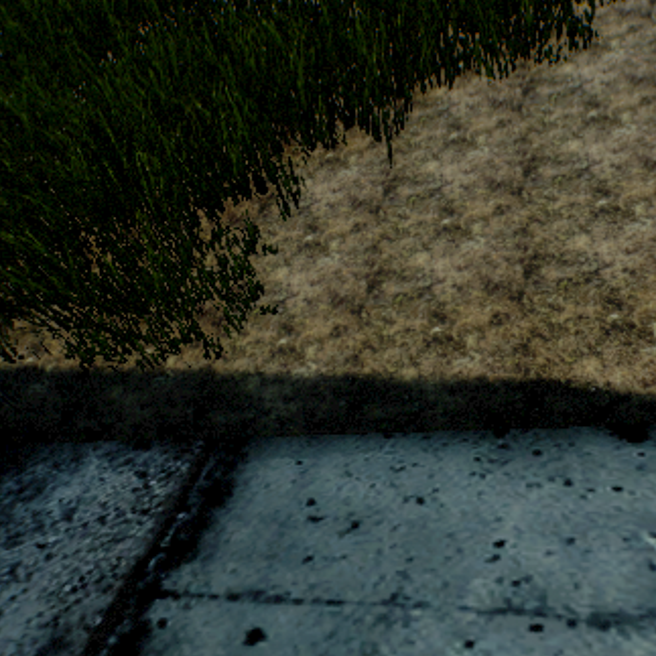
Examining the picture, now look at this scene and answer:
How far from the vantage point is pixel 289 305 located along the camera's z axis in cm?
452

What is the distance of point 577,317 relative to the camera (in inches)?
148

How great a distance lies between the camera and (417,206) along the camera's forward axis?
4.88 meters

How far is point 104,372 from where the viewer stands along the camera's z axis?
15.0ft

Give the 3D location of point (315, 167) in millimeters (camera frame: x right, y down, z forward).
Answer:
(-92, -1225, 5583)

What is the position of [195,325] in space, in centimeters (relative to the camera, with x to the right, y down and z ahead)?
(-89, 2, 448)

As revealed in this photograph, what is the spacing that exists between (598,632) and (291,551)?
1366 mm

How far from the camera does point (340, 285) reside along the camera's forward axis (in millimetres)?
4518

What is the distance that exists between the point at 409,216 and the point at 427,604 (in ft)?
9.87

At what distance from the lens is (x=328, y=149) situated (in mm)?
5684

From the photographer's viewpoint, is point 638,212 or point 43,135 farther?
point 43,135

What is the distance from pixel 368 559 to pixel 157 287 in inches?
104

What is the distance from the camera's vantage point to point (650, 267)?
3.88 meters

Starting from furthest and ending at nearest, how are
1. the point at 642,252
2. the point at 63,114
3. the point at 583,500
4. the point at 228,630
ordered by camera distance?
the point at 63,114
the point at 642,252
the point at 583,500
the point at 228,630

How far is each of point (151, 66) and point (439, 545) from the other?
5670 millimetres

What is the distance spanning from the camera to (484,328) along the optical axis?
3.90m

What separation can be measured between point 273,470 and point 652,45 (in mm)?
4453

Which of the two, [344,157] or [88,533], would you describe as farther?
[344,157]

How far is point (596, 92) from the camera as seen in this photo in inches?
205

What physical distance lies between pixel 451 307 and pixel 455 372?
20.5 inches

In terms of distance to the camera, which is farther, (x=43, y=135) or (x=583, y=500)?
(x=43, y=135)

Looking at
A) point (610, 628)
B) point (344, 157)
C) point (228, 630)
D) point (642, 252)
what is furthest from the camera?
point (344, 157)

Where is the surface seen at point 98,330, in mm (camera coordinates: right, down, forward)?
(-1655, 54, 4828)
